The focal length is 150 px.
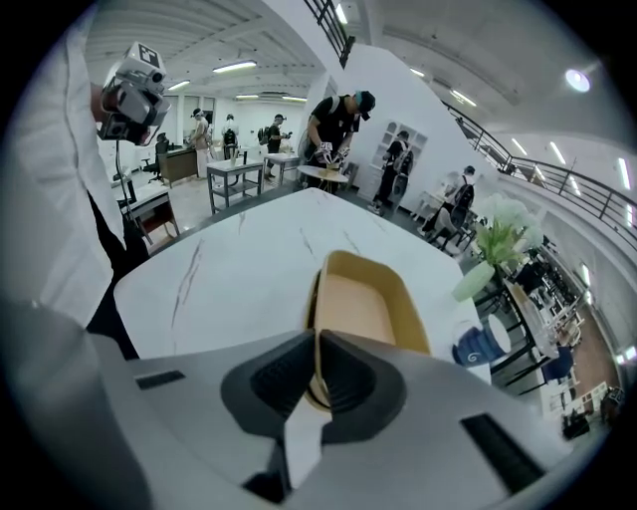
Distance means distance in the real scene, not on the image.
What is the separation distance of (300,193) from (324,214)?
160mm

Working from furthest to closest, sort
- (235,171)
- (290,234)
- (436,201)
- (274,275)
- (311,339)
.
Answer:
(436,201)
(235,171)
(290,234)
(274,275)
(311,339)

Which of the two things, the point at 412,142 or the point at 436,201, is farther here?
the point at 436,201

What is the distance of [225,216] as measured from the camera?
1594 mm

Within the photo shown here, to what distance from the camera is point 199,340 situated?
0.438 ft

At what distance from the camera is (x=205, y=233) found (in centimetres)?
26.1

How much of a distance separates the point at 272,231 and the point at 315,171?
1154mm

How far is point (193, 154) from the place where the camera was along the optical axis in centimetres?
235.5

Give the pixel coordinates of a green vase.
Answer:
[477, 279]

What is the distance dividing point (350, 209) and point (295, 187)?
100.27 inches

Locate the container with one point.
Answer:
(364, 304)

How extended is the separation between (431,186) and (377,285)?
4.093 meters

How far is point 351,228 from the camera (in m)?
0.429

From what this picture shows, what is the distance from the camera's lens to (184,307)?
0.503 ft

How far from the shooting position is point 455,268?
1.462 feet

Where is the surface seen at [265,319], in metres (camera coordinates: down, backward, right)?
(0.084, -0.182, -0.072)

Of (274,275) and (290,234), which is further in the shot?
(290,234)

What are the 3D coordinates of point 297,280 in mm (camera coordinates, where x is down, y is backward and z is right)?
(42, -243, -38)

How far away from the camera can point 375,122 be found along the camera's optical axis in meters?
2.540
